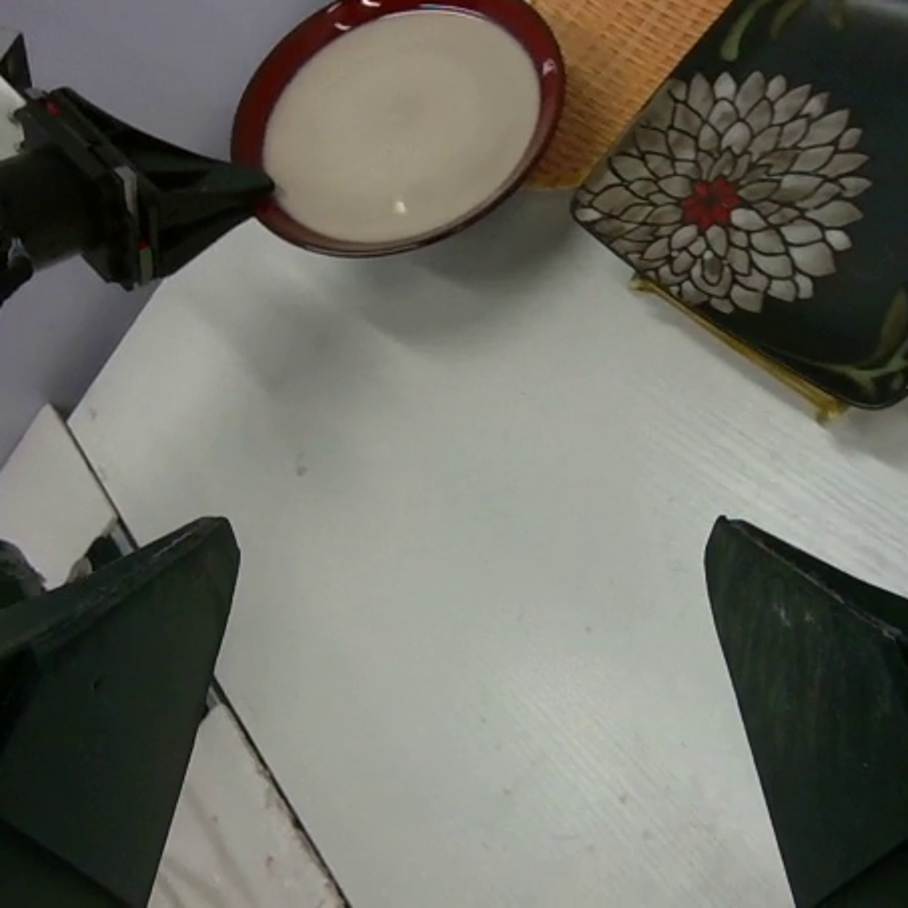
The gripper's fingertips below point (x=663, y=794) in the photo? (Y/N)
N

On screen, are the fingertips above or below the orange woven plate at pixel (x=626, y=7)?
below

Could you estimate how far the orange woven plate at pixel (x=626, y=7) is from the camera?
approx. 485mm

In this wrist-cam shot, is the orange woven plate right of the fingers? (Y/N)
Y

